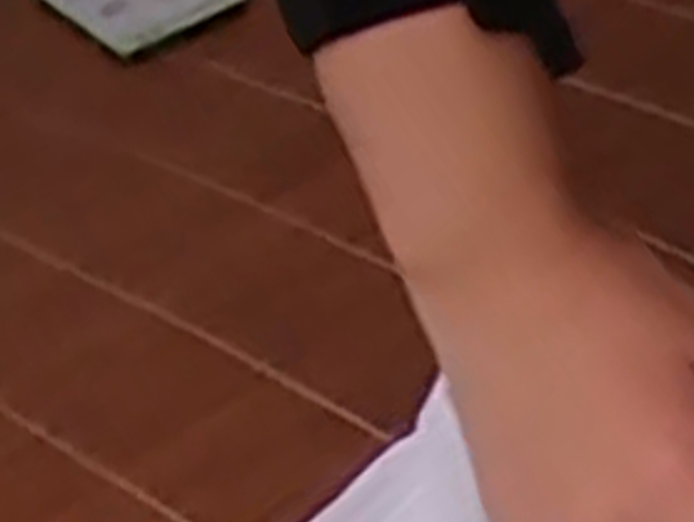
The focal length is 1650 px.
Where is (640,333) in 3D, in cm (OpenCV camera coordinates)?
(7.5, 1.8, 42.2)

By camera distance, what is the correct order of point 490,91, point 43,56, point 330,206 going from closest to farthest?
point 490,91 < point 330,206 < point 43,56

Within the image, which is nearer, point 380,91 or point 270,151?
point 380,91

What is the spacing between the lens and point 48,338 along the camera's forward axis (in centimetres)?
63.1

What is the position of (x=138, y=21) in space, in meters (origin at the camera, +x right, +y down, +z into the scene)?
(-0.101, -0.116, 0.798)

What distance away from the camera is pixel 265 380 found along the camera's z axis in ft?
1.987

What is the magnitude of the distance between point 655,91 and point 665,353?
29.4cm

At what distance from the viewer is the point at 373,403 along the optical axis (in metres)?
0.601

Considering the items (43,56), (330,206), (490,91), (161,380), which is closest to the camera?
(490,91)

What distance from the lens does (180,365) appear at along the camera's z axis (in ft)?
2.025

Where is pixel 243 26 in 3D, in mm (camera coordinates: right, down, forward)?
(-50, -113, 790)

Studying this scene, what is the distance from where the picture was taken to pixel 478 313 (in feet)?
1.425

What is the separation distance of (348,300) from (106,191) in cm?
13.2

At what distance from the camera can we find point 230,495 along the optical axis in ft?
1.843

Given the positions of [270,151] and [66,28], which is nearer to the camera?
[270,151]

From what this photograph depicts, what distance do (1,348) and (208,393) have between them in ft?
0.279

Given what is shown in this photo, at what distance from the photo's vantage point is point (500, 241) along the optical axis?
42.6 centimetres

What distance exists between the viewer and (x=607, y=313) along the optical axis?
1.389ft

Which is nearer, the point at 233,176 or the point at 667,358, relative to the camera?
the point at 667,358

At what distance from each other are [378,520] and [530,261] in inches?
5.06

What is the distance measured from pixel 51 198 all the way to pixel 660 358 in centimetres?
34.9

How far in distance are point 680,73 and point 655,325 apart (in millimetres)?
300

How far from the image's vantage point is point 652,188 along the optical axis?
0.663 m
